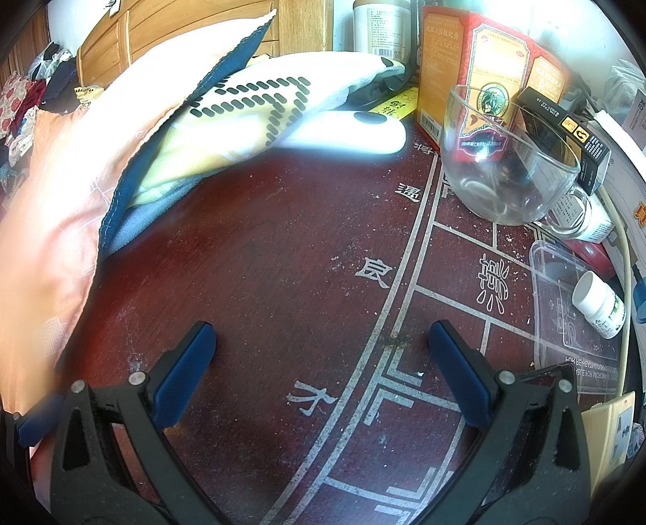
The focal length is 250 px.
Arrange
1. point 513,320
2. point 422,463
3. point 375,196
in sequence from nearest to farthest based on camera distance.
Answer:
point 422,463 → point 513,320 → point 375,196

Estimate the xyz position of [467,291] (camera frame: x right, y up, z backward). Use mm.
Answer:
(86, -14, -128)

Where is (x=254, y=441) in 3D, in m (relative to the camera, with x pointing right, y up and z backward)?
(-0.029, -0.077, -0.091)

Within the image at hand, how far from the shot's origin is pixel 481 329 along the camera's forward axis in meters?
0.12

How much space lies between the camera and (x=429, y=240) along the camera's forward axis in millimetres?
149

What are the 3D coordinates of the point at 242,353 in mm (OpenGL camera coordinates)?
(-37, -42, -113)

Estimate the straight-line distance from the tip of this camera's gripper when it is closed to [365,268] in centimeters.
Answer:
4.5

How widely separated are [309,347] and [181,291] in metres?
0.08

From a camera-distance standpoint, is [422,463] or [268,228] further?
[268,228]

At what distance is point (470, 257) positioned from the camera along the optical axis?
14.1 centimetres

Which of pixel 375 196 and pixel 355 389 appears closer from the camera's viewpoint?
pixel 355 389

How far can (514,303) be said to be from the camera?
122 mm

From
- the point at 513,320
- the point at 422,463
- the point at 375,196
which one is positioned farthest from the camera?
the point at 375,196

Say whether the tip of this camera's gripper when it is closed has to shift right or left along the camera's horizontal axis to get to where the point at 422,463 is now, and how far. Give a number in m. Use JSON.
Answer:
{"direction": "right", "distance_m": 0.045}

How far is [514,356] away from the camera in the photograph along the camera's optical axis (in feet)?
0.34

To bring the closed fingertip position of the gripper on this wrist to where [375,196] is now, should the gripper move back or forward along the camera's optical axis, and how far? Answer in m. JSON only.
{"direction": "forward", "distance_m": 0.042}

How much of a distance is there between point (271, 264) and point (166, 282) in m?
0.07

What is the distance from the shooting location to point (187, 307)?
0.13m

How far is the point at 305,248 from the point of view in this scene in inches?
5.79

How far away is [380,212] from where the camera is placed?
162 mm

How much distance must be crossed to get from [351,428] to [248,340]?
64mm

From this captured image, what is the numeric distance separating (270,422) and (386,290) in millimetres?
88

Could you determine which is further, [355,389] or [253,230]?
[253,230]

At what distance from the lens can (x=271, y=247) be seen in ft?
0.48

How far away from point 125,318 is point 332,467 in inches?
5.56

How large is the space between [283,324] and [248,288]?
28mm

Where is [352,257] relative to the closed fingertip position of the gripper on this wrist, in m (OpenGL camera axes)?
(0.018, 0.042, -0.014)
